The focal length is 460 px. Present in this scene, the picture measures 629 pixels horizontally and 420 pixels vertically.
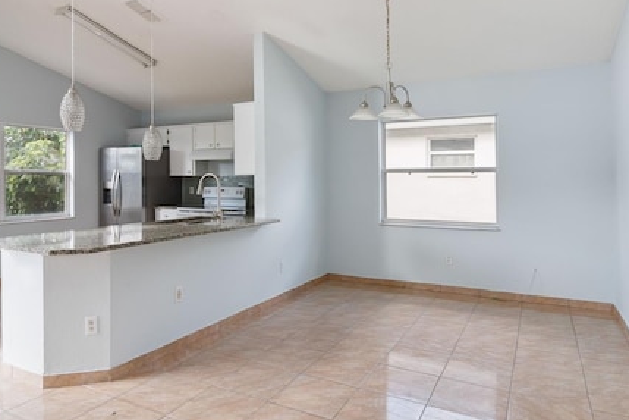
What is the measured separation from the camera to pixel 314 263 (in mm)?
5700

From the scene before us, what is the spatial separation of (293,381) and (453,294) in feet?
9.73

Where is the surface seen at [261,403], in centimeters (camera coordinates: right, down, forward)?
(-32, 113, 267)

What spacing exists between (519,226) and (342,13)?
9.67 ft

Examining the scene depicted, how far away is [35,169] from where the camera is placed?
5.87 m

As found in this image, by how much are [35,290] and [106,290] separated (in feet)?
1.37

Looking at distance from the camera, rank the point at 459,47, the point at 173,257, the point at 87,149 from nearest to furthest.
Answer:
the point at 173,257 < the point at 459,47 < the point at 87,149

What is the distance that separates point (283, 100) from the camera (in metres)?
4.89

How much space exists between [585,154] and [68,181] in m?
6.40

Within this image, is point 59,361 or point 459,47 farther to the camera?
point 459,47

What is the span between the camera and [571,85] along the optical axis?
4.81 m

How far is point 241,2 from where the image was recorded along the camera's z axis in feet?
12.9

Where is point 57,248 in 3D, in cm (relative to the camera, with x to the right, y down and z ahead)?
(-146, 22, 248)

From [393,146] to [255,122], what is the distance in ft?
6.40

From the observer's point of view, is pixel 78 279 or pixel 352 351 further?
pixel 352 351

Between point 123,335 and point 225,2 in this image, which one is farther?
point 225,2

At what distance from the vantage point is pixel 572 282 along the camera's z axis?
489 cm

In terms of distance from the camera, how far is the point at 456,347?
370 centimetres

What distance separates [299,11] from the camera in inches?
157

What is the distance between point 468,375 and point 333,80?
3657 millimetres

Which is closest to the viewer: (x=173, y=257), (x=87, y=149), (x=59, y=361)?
(x=59, y=361)

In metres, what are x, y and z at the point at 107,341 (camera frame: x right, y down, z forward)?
(-1.35, 0.85, 2.88)

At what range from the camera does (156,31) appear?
4.57 m
